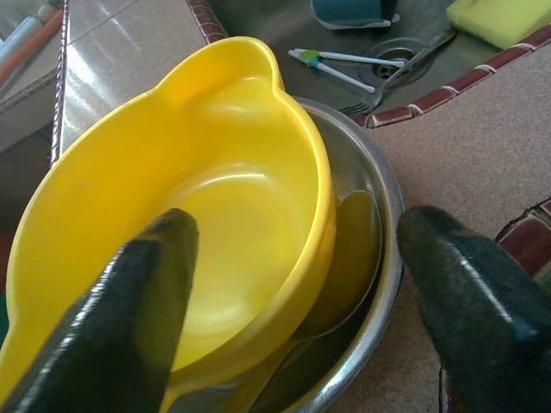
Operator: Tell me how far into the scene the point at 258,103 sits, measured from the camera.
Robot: 5.7in
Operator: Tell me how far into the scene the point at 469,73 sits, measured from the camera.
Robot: 6.6in
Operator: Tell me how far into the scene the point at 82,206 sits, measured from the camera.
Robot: 6.0in
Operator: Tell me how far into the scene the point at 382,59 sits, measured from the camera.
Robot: 16.1in
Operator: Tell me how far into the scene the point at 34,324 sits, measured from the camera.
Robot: 4.8in
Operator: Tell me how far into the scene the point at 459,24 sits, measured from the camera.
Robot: 14.8in
